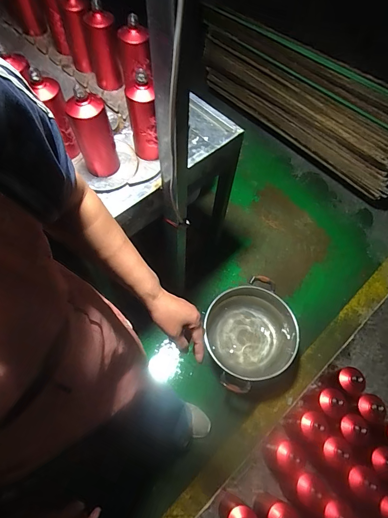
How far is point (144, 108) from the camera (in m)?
0.738
